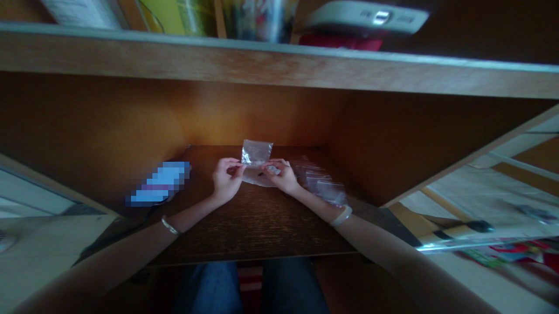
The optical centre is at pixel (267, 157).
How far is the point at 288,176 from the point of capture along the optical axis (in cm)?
33.1

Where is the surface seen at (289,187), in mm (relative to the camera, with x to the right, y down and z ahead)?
(51, 90, 318)

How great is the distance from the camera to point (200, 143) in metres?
0.550

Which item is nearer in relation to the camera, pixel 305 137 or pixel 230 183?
pixel 230 183

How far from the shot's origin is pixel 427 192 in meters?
0.406

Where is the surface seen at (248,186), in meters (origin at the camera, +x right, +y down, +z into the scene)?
(-0.050, 0.102, 0.377)

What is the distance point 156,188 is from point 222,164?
0.168 m

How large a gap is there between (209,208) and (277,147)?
0.424m

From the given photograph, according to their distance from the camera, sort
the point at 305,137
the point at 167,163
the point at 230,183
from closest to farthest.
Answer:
the point at 230,183 → the point at 167,163 → the point at 305,137

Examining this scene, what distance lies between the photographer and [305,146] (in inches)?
23.64

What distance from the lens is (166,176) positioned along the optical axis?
0.343 m

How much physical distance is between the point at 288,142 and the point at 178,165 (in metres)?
0.404

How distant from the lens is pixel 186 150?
0.537 meters

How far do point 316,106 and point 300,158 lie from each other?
245 millimetres

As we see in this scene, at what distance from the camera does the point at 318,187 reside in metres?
0.376

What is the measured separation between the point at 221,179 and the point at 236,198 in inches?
3.50

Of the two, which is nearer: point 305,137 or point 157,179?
point 157,179

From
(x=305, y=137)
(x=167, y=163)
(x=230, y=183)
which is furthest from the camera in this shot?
(x=305, y=137)

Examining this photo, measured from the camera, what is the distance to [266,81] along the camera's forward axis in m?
0.107

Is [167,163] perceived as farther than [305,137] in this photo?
No

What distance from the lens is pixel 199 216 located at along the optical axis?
0.267m

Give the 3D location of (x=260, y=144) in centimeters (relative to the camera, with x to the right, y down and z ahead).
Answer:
(-1.6, -4.5, 33.9)

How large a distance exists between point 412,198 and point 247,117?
69.8cm
